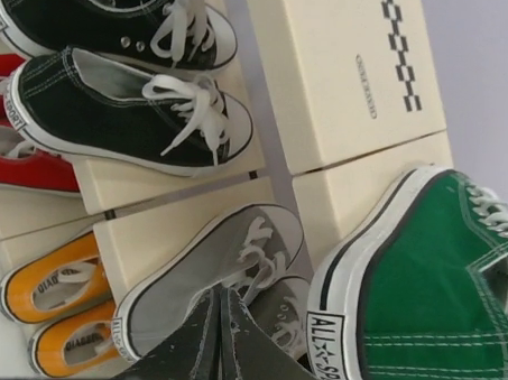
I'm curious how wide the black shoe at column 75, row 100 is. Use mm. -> 71 mm.
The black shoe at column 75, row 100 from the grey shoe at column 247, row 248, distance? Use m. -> 0.180 m.
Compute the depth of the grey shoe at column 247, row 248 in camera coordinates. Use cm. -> 38.3 cm.
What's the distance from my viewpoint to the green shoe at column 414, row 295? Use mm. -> 174 mm.
